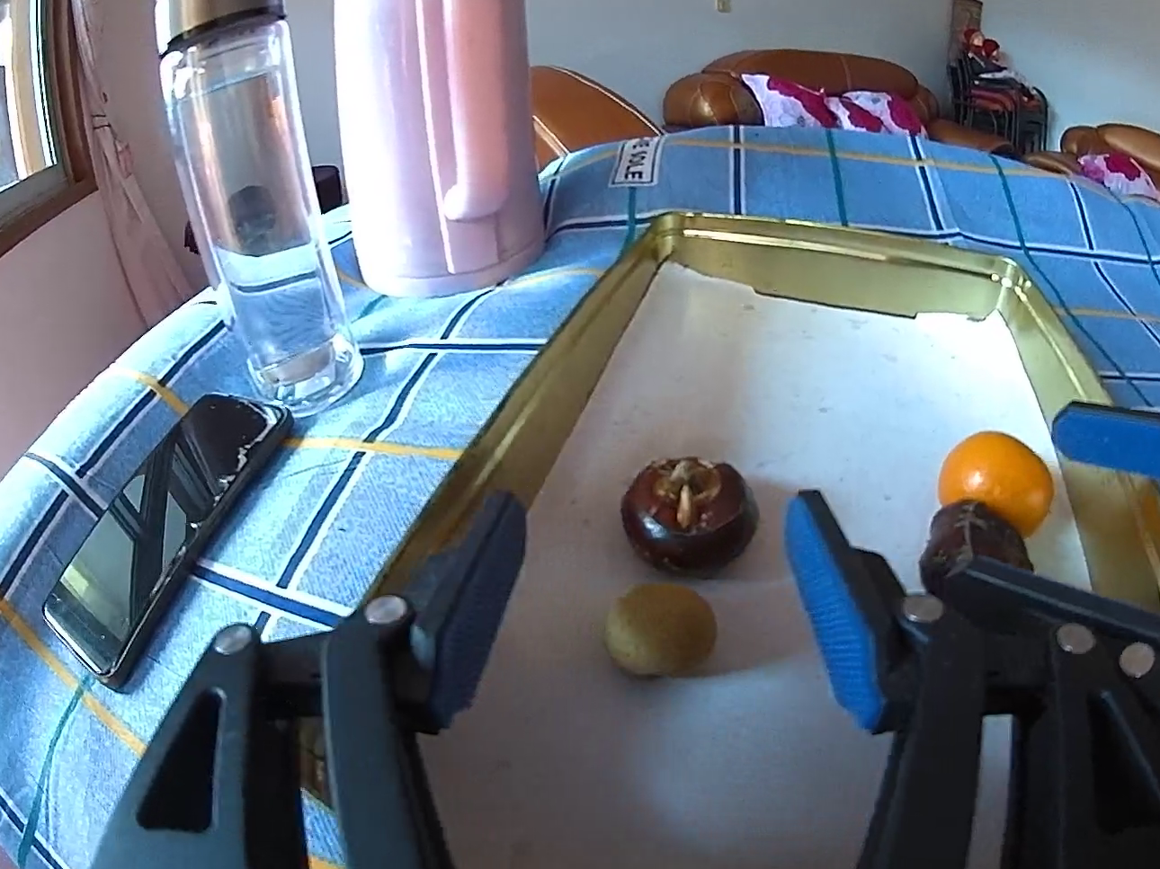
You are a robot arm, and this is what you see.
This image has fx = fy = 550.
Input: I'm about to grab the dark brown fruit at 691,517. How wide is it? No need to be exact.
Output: Roughly 4 centimetres.
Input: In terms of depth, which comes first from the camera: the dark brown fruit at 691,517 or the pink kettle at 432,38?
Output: The dark brown fruit.
